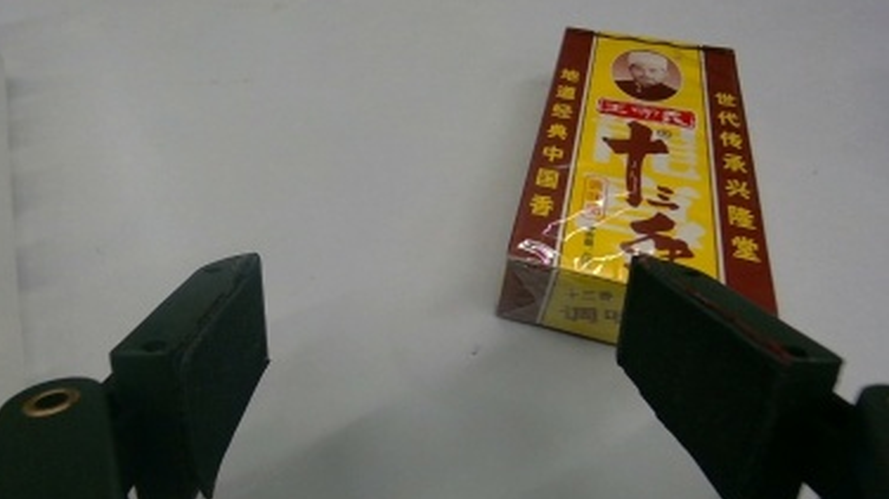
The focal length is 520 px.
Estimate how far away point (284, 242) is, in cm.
15.6
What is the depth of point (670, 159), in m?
0.14
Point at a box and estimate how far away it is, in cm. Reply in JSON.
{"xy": [641, 185], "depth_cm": 13.4}
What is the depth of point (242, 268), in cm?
8.9
